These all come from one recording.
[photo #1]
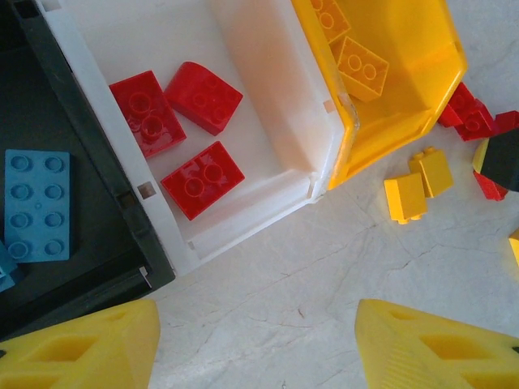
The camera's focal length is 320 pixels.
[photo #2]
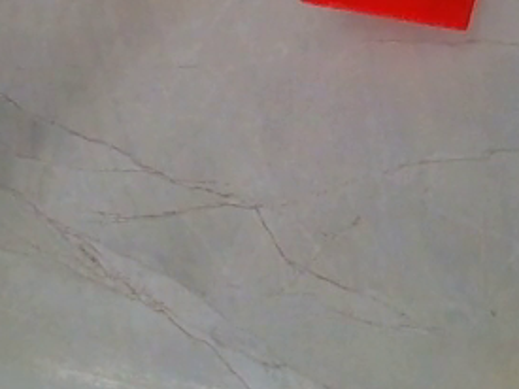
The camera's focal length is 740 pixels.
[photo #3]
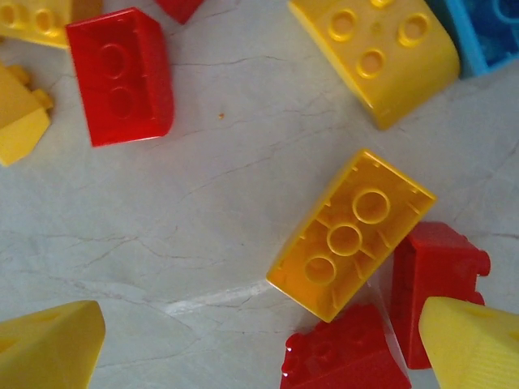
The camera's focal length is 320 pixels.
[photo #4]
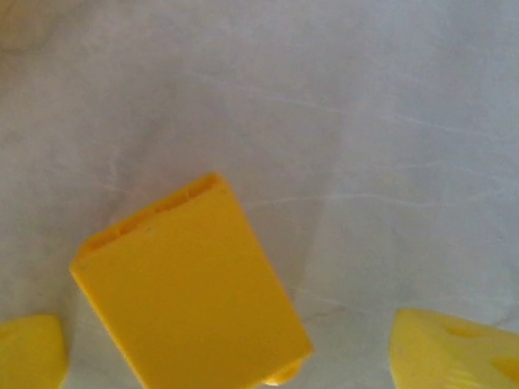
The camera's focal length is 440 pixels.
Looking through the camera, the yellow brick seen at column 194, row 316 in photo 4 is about 0.08 m away.
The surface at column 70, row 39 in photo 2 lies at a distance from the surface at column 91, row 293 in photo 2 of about 0.07 m.
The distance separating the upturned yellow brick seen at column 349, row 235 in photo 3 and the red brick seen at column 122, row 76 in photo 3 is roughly 0.11 m.
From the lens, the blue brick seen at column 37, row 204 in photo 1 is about 0.18 m away.
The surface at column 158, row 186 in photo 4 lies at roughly 0.09 m from the camera.
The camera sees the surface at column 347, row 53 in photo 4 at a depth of 0.09 m.
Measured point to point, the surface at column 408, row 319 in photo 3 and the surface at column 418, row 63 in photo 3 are 0.09 m apart.
